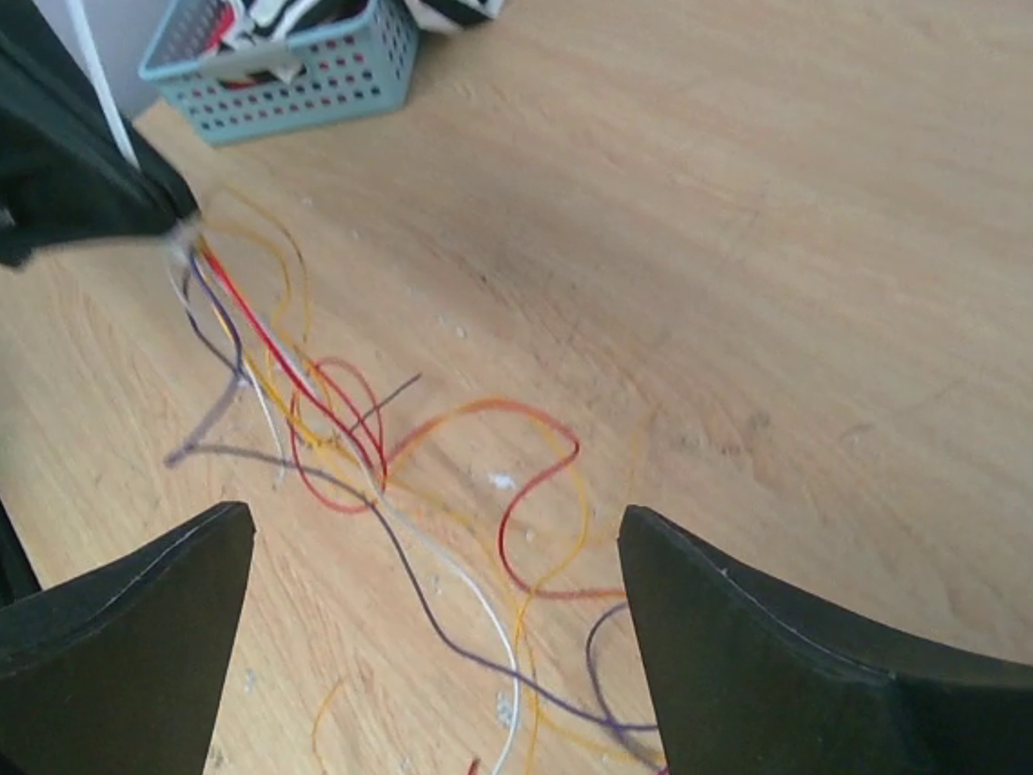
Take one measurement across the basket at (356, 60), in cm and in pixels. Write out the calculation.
Real span ≈ 21.5 cm
Opposite edges: (140, 70), (411, 70)
Span in pixels = 411 - 140 = 271 px
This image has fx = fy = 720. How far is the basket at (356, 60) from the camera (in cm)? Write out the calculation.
Distance from the camera = focal length * real span / span in pixels = 720 * 21.5 / 271 = 57.1 cm
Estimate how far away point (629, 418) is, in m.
0.373
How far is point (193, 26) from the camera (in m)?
0.622
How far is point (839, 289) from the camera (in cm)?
36.7
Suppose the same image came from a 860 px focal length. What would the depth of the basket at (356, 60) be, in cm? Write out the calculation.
Distance from the camera = focal length * real span / span in pixels = 860 * 21.5 / 271 = 68.2 cm
